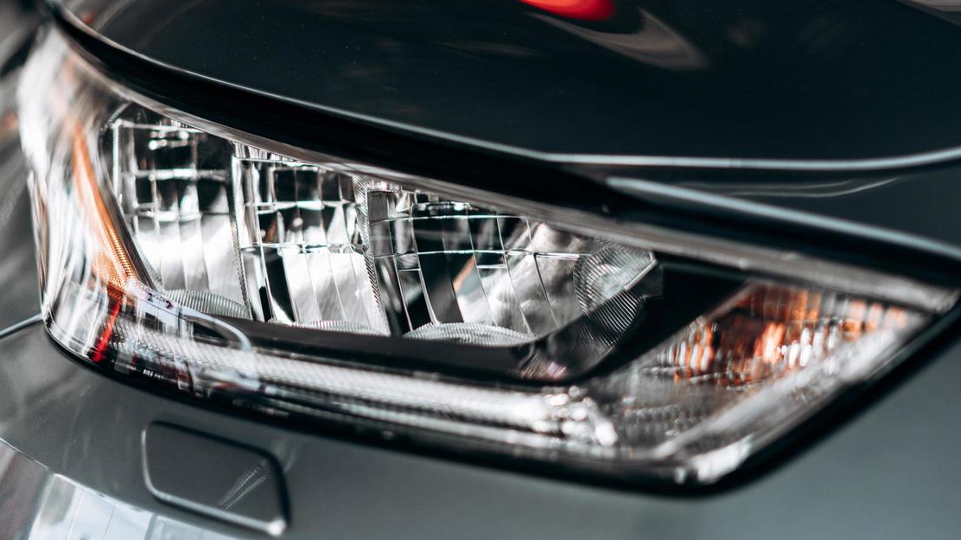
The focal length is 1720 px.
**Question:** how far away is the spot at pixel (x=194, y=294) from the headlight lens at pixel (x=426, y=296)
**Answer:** Best guess: 16.2 centimetres.

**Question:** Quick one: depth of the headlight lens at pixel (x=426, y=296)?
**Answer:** I'd say 111.9 centimetres.

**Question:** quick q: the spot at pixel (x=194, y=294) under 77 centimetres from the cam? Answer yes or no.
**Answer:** no

